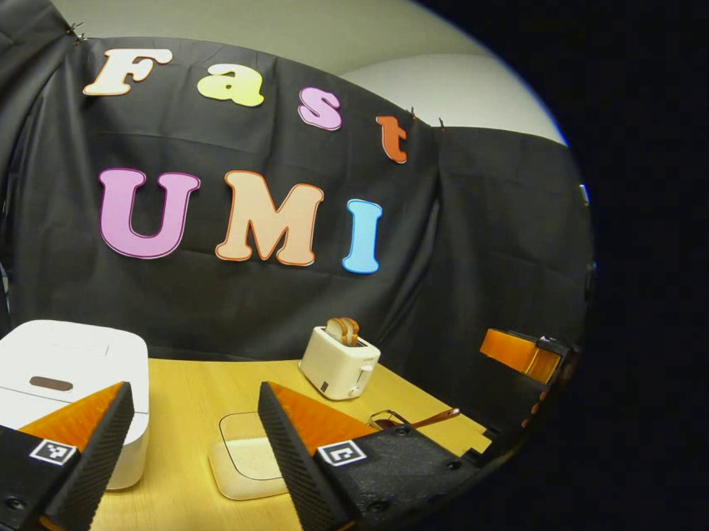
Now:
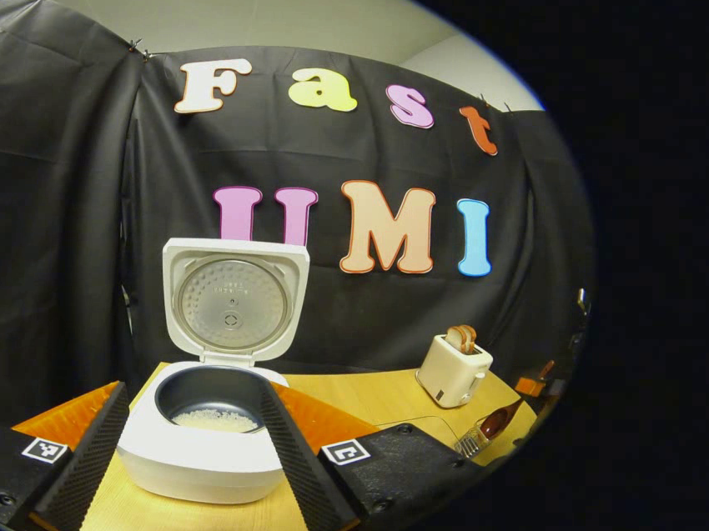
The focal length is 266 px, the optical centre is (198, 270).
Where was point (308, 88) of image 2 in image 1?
[219, 82]
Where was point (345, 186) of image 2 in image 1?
[229, 175]
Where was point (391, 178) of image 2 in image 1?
[280, 173]
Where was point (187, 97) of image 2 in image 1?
[98, 80]
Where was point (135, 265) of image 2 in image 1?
[14, 241]
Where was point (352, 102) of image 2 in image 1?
[258, 99]
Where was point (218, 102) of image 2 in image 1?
[126, 88]
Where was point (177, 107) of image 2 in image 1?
[85, 89]
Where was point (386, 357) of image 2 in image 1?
[264, 346]
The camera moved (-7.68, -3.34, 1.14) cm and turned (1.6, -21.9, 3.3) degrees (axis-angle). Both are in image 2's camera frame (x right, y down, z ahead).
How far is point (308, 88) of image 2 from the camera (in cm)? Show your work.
Match in image 1: (219, 82)
Lens distortion: too large to triangulate
Depth ≈ 59.9 cm
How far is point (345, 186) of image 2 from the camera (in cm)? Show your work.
Match in image 1: (229, 175)
Lens distortion: too large to triangulate
Depth ≈ 62.2 cm
